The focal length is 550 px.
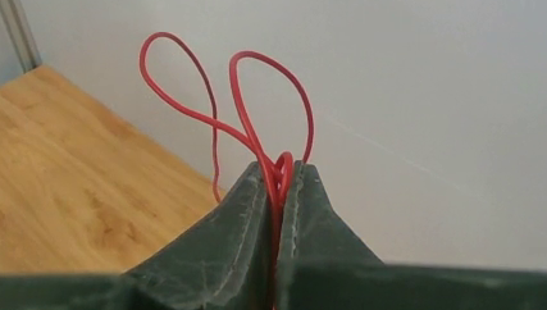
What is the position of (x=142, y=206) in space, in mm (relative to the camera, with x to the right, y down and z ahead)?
(-184, 72, 794)

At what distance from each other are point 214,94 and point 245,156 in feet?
0.308

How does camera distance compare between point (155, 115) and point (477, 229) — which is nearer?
point (477, 229)

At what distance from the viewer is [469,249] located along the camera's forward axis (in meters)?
0.525

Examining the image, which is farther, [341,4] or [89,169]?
[89,169]

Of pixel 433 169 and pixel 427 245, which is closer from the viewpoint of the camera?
pixel 433 169

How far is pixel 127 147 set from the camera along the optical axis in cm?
88.1

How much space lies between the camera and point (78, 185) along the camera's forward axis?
82.8 cm

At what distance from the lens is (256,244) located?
0.304ft

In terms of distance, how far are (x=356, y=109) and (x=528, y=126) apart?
0.165 metres

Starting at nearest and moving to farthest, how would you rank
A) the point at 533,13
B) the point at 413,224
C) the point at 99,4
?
the point at 533,13 → the point at 413,224 → the point at 99,4

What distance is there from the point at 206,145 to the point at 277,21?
0.940 feet

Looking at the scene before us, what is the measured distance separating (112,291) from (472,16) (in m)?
0.401

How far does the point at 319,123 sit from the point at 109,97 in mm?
476

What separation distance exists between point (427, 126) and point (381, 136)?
2.23 inches

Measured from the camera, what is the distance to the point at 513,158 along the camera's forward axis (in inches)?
17.01

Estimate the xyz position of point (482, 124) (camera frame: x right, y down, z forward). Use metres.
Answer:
(0.169, -0.024, 0.435)

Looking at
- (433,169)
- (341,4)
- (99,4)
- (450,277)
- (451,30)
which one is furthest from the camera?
(99,4)

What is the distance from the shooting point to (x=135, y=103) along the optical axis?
2.835 ft

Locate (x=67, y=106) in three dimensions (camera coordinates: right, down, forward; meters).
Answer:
(-0.353, -0.084, 0.955)

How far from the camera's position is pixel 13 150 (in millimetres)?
883

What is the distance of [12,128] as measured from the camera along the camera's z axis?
92.0 cm

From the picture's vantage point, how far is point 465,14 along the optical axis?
39.2 cm
